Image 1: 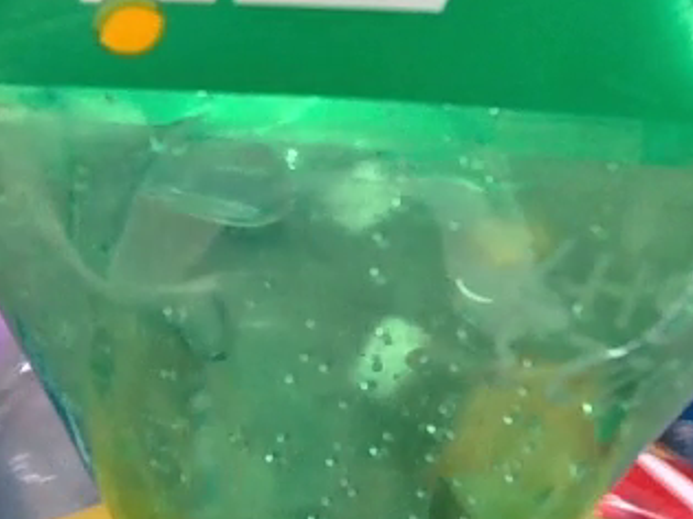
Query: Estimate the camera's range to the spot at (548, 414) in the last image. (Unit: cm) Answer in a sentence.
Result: Its depth is about 5.1 centimetres.
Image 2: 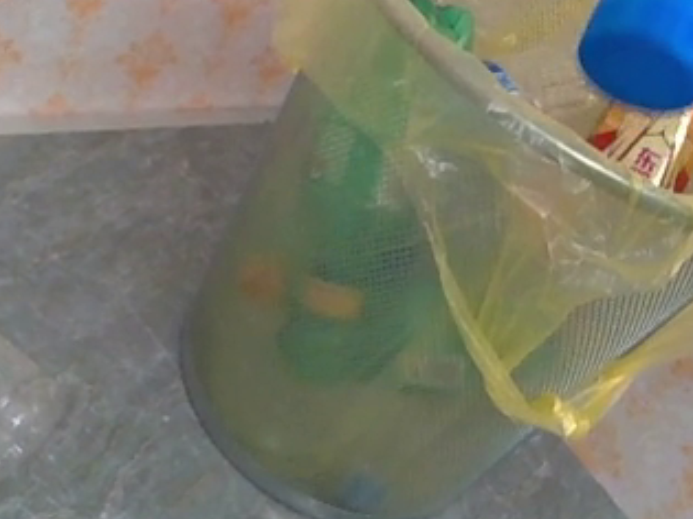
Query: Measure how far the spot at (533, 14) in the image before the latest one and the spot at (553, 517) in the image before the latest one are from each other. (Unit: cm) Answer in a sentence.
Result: It's about 3.1 centimetres.
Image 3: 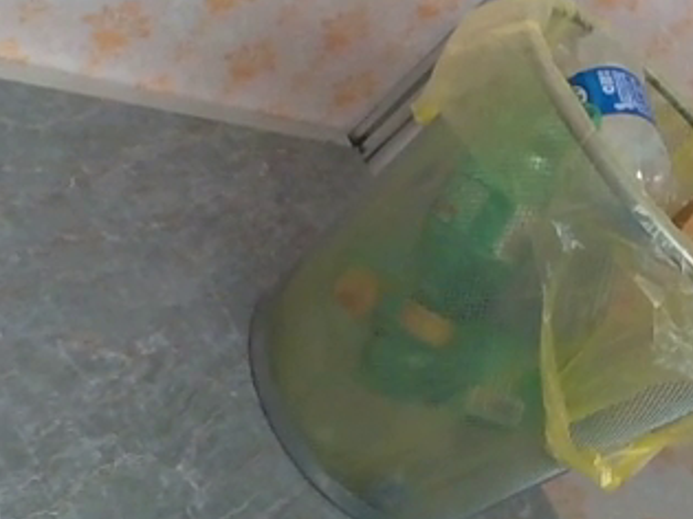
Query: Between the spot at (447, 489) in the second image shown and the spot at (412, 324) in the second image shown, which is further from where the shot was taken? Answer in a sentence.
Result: The spot at (447, 489) in the second image shown is further.
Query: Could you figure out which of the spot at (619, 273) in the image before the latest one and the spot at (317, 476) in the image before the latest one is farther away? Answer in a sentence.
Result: The spot at (317, 476) in the image before the latest one is deeper.
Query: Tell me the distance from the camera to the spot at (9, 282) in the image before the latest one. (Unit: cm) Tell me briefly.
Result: Estimated at 51.7 centimetres.
